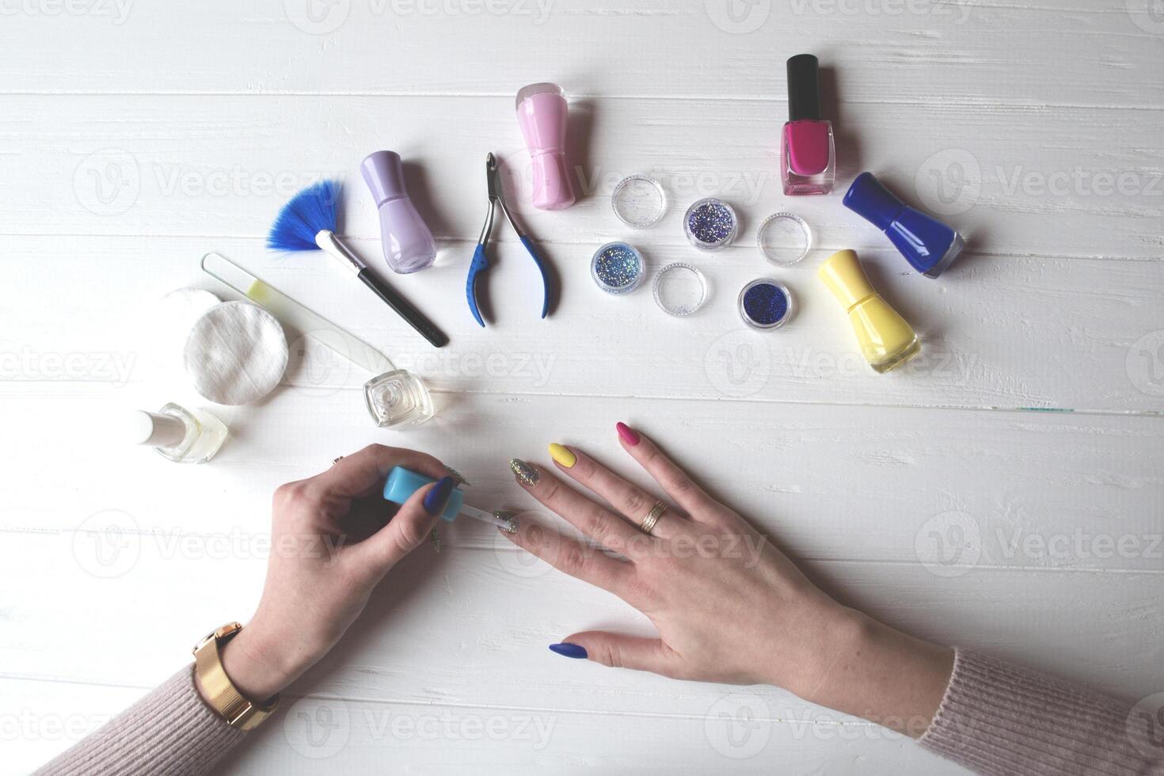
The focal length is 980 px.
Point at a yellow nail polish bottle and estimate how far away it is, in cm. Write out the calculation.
Position in the image: (869, 313)
Edge pixels: (830, 256), (902, 363)
Apparent size = √((902 − 830)² + (363 − 256)²) = 129 px
Actual size ≈ 7.8 cm
Distance from the camera = focal length × actual size ÷ apparent size = 980 × 7.8 ÷ 129 = 59.3 cm
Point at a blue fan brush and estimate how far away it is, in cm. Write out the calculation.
Position in the image: (320, 236)
Edge pixels: (290, 201), (446, 344)
Apparent size = √((446 − 290)² + (344 − 201)²) = 212 px
Actual size ≈ 13.3 cm
Distance from the camera = focal length × actual size ÷ apparent size = 980 × 13.3 ÷ 212 = 61.5 cm
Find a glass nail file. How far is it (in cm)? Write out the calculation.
Position in the image: (294, 314)
Edge pixels: (203, 258), (390, 370)
Apparent size = √((390 − 203)² + (370 − 258)²) = 218 px
Actual size ≈ 13.7 cm
Distance from the camera = focal length × actual size ÷ apparent size = 980 × 13.7 ÷ 218 = 61.6 cm
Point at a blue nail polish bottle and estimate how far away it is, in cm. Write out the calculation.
Position in the image: (904, 226)
Edge pixels: (851, 185), (952, 262)
Apparent size = √((952 − 851)² + (262 − 185)²) = 127 px
Actual size ≈ 7.7 cm
Distance from the camera = focal length × actual size ÷ apparent size = 980 × 7.7 ÷ 127 = 59.4 cm
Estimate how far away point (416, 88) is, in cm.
62.9
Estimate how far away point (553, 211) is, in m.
0.620
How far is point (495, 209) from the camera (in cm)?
61.9
